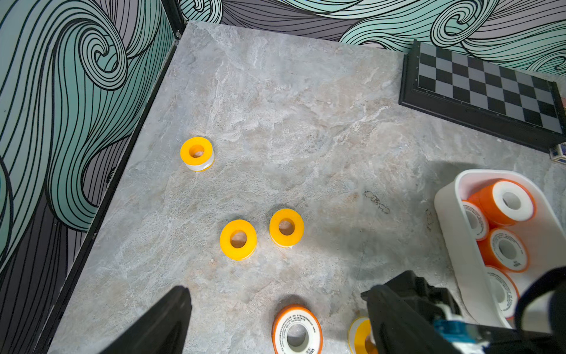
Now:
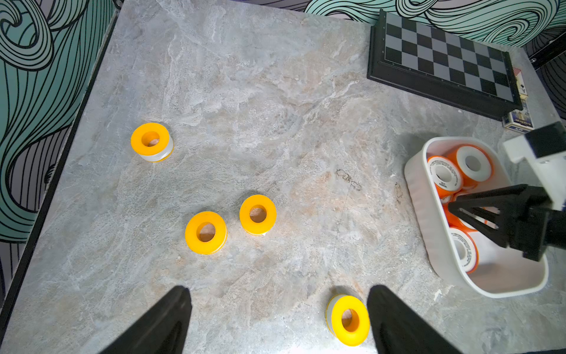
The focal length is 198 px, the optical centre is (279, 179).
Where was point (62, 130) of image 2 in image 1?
[124, 138]
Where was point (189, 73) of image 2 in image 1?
[232, 94]
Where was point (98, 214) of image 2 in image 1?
[147, 213]
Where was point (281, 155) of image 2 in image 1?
[311, 173]
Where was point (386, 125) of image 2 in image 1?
[417, 150]
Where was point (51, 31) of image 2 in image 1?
[127, 59]
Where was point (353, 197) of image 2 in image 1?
[381, 219]
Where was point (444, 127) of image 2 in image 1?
[481, 155]
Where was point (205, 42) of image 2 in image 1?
[247, 67]
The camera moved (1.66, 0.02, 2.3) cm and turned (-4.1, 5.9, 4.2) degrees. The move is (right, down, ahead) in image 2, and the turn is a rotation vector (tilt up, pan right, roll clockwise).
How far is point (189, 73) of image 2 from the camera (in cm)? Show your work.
In image 1: (232, 94)
Lens distortion: small, but non-square pixels can throw off triangulation
Depth ~ 42.1 cm
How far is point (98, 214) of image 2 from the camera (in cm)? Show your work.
In image 1: (147, 213)
Lens distortion: small
Corrected for the turn = (147, 213) rotated by (4.1, -5.9, -4.2) degrees = (120, 212)
Disparity in x = 120 - 98 = 22 px
Pixels from centre = 120 - 279 = -159 px
Depth = (focal length * move right - pixels from centre * move ahead) / disparity = (198 * 1.66 - (-159) * 2.3) / 22 = (328.68 - (-365.7)) / 22 = 694.38 / 22 = 31.6 cm
